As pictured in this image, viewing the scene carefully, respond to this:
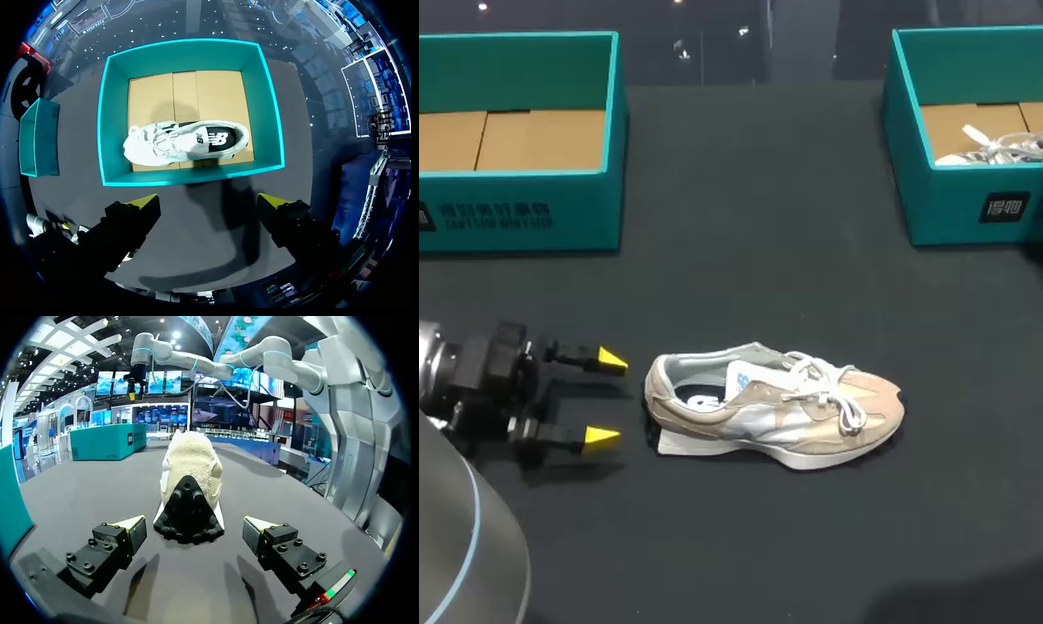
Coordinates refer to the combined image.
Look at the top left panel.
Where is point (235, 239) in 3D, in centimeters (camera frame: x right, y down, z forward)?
(9.2, 30.4, 37.5)

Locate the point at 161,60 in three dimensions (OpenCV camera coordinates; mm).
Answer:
(-120, -225, 281)

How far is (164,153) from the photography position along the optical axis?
0.863 ft

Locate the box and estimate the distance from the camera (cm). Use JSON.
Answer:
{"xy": [192, 177], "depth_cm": 24.2}

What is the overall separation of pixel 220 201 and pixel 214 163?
11.3cm

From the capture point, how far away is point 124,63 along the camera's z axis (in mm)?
252

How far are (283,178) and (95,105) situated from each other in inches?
26.85

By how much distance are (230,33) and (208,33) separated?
8.9 centimetres

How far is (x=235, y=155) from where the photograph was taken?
37.4 cm

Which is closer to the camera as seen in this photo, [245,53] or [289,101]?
[245,53]

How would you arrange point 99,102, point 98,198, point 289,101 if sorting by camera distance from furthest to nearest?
1. point 289,101
2. point 98,198
3. point 99,102

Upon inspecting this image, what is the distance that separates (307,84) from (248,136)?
0.474 metres

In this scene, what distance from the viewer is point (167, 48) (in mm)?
243

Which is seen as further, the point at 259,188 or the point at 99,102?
the point at 259,188

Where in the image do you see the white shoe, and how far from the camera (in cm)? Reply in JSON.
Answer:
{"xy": [186, 140], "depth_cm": 26.7}

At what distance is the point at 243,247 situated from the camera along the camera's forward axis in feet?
1.240

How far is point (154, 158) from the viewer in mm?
278

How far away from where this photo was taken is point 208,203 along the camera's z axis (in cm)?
36.7

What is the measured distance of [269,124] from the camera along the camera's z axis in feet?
0.913
